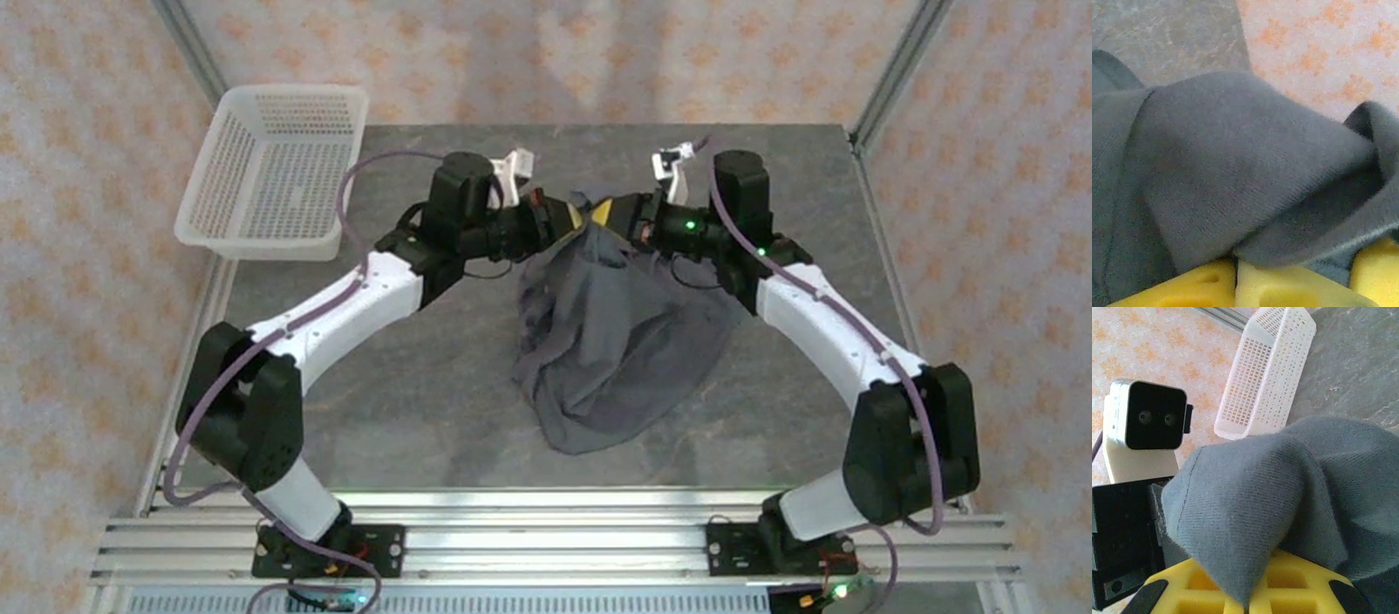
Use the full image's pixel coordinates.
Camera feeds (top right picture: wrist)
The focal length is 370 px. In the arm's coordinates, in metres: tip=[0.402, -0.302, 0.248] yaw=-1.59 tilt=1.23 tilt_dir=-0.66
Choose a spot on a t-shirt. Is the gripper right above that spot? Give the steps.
T-shirt: at (1217, 157)
Spot straight below the gripper: (1169, 270)
Offset right in the image ≈ -0.016 m (measured in the arm's xy plane; from this camera angle, the point appears right of the landing spot)
Offset up in the image ≈ 0.024 m
Image right, in the arm's axes = (cos(yaw), sin(yaw)) = (cos(-1.59), sin(-1.59)) = (-0.019, -1.000)
Image up, in the arm's axes = (-sin(yaw), cos(yaw)) = (1.000, -0.019)
Move = offset right × image right + offset up × image up = -0.016 × (-0.019, -1.000) + 0.024 × (1.000, -0.019) = (0.024, 0.016) m
Target = tip + move = (0.402, -0.302) + (0.024, 0.016) = (0.426, -0.286) m
Distance to move = √(0.024² + 0.016²) = 0.029 m
Lined up (within 0.02 m)? 0.029 ≥ 0.02, so no
